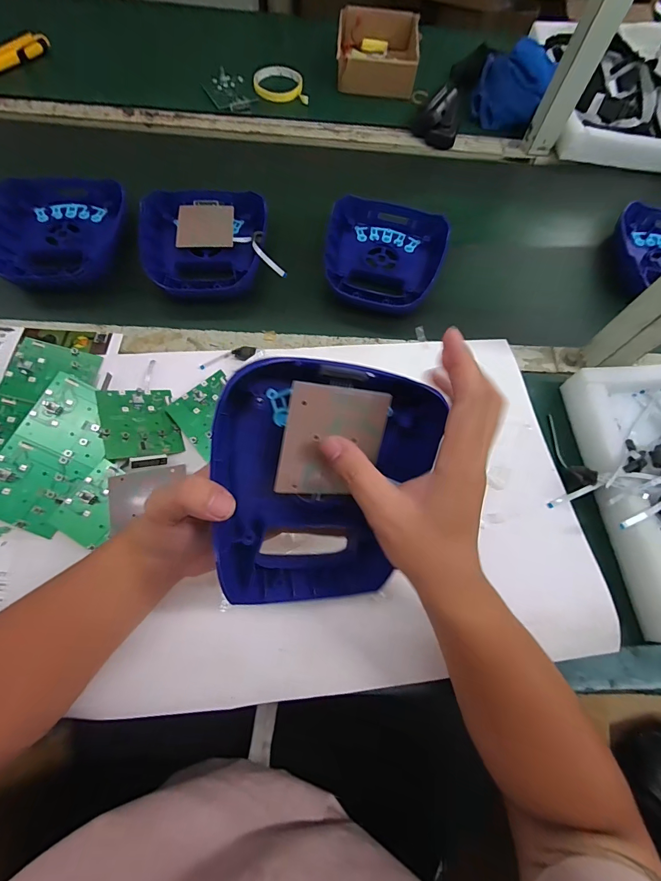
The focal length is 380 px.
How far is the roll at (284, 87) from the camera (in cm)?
69.2
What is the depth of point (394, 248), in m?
0.51
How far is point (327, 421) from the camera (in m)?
0.27
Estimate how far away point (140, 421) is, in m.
0.40
